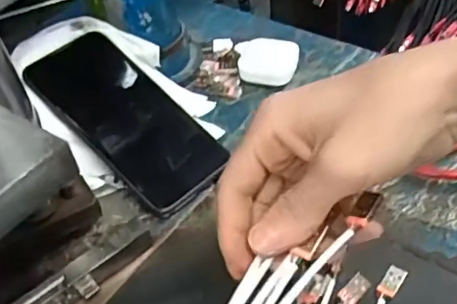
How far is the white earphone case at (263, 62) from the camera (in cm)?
48.7
